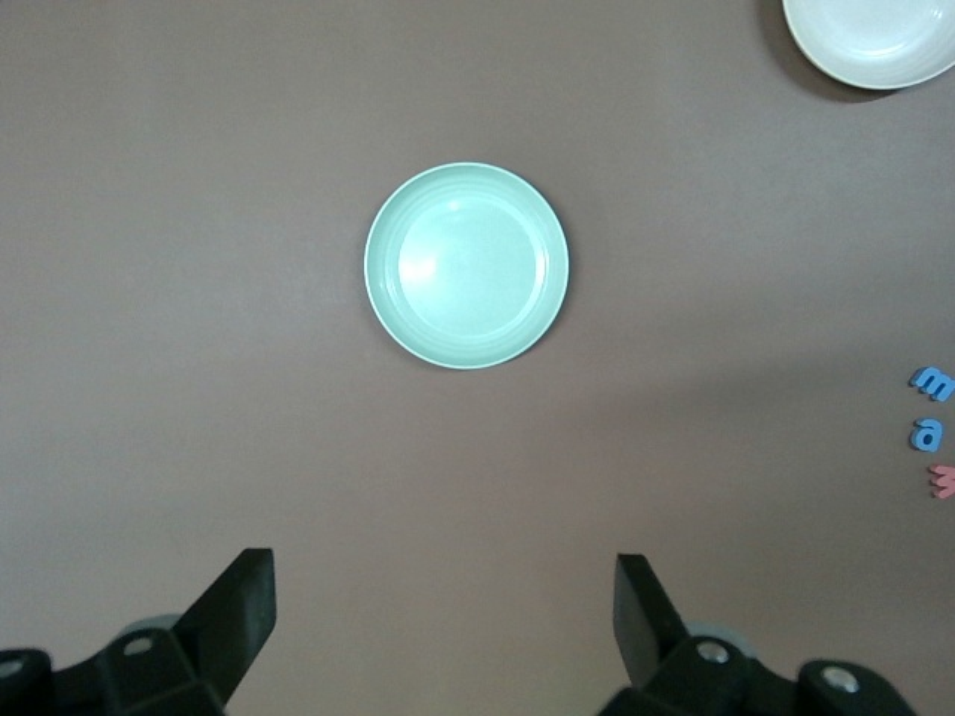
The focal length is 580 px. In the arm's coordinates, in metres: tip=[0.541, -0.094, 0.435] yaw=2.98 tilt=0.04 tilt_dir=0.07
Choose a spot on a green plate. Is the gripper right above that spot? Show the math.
Green plate: at (466, 267)
Going straight down, the gripper lands at: (487, 383)
Error right in the picture ≈ -0.019 m
Error up in the picture ≈ 0.118 m
Picture right, in the arm's axes = (cos(yaw), sin(yaw)) = (cos(2.98), sin(2.98)) = (-0.987, 0.161)
Picture up, in the arm's axes = (-sin(yaw), cos(yaw)) = (-0.161, -0.987)
Move = error right × picture right + error up × picture up = -0.019 × (-0.987, 0.161) + 0.118 × (-0.161, -0.987) = (0.000, -0.120) m
Goal = tip + move = (0.541, -0.094) + (0.000, -0.120) = (0.541, -0.214) m
Length of the move = √(0.000² + (-0.120)²) = 0.120 m
Lined up (within 0.02 m)? 0.120 ≥ 0.02, so no
